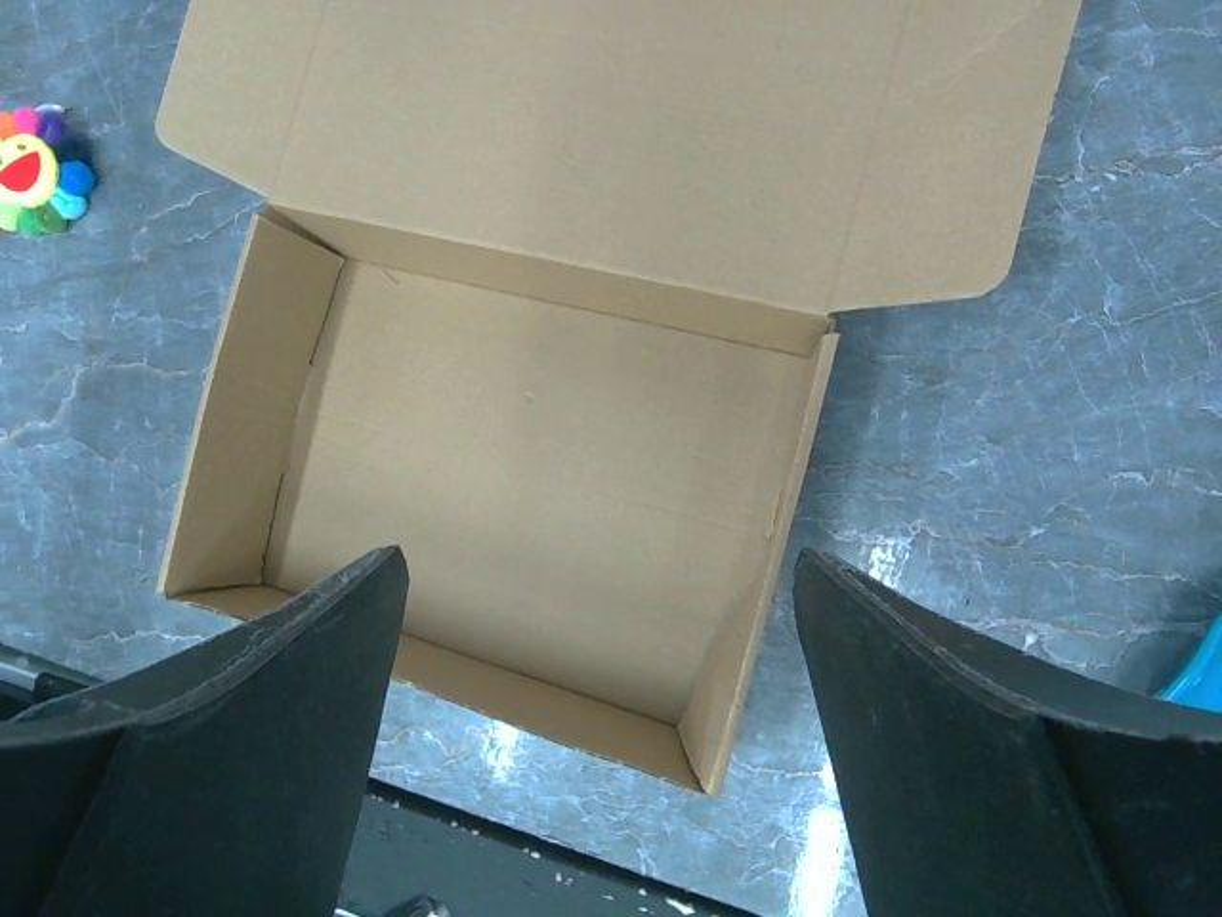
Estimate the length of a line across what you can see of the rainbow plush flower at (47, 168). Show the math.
Real span ≈ 7.2 cm
Edges: (47, 106), (47, 234)
Span in the image = 234 - 106 = 128 px
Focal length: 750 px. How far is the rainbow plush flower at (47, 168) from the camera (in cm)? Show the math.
Distance from the camera = focal length × real span / span in the image = 750 × 7.2 / 128 = 42.2 cm
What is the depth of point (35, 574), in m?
0.438
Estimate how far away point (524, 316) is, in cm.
36.7
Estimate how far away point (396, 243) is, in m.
0.338
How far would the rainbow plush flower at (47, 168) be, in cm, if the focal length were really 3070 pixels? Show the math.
Distance from the camera = focal length × real span / span in the image = 3070 × 7.2 / 128 = 172.7 cm
